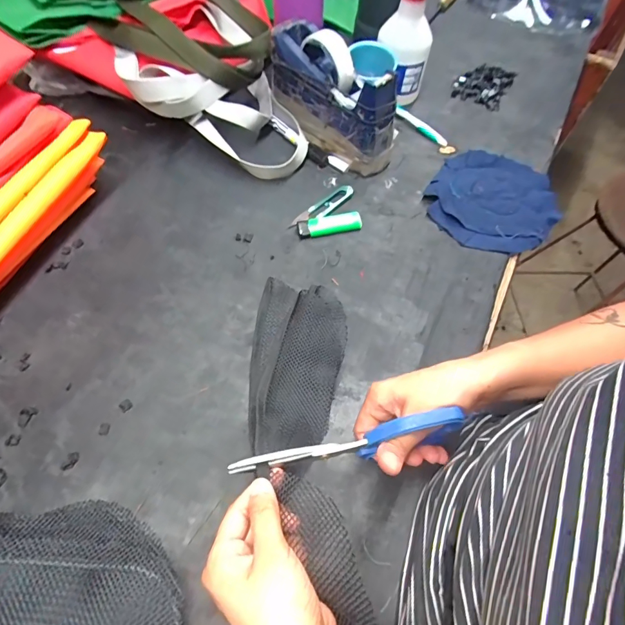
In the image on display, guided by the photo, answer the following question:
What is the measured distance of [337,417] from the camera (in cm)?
38.3

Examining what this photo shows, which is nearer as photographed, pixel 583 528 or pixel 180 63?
pixel 583 528

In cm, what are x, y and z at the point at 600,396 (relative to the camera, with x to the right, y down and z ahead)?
(16.2, 4.7, 21.9)

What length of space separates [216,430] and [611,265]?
1.45m

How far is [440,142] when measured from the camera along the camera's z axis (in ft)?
1.90

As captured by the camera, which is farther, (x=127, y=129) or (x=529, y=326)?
(x=529, y=326)

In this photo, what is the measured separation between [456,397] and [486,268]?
234 mm

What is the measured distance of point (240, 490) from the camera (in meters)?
0.35

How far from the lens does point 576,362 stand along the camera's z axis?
12.46 inches

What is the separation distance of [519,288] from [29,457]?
1456 mm

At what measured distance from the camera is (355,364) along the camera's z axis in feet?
1.34

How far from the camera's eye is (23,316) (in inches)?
16.68

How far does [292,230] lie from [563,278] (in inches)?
50.31

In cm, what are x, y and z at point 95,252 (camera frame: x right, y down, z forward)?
(-26.2, -7.2, 46.9)

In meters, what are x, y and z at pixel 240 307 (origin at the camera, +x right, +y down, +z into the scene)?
(-0.082, -0.006, 0.437)

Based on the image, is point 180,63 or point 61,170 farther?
point 180,63

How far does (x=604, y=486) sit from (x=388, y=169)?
0.46 metres

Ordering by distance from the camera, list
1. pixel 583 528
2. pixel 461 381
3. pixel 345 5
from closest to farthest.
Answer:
pixel 583 528
pixel 461 381
pixel 345 5

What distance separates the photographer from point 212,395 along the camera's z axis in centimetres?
38.9

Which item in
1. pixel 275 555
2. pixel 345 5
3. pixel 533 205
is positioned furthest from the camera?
pixel 345 5

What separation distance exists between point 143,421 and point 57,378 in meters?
0.11

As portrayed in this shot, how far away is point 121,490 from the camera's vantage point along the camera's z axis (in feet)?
1.13

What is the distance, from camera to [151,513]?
0.34m
